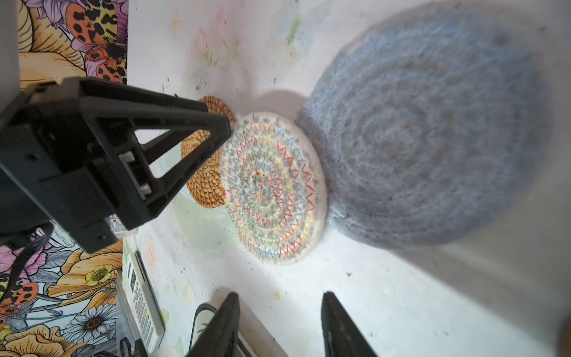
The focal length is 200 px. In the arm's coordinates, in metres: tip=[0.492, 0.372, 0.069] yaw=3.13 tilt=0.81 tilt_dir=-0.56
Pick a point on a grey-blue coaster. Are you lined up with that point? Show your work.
Grey-blue coaster: pixel (426, 129)
Spot straight below the gripper: (327, 266)
Gap right in the picture ≈ 0.049 m
Gap up in the picture ≈ 0.075 m
Picture right, in the arm's axes = (cos(yaw), sin(yaw)) = (cos(3.13), sin(3.13)) = (-1.000, 0.012)
Picture up, in the arm's axes = (-sin(yaw), cos(yaw)) = (-0.012, -1.000)
Move = gap right * picture right + gap up * picture up = 0.049 * (-1.000, 0.012) + 0.075 * (-0.012, -1.000) = (-0.050, -0.074) m
Target = tip + move = (0.492, 0.372) + (-0.050, -0.074) = (0.442, 0.298) m
Length of the move = sqrt((-0.050)^2 + (-0.074)^2) = 0.089 m
Lined up (within 0.02 m)? 0.089 >= 0.02, so no
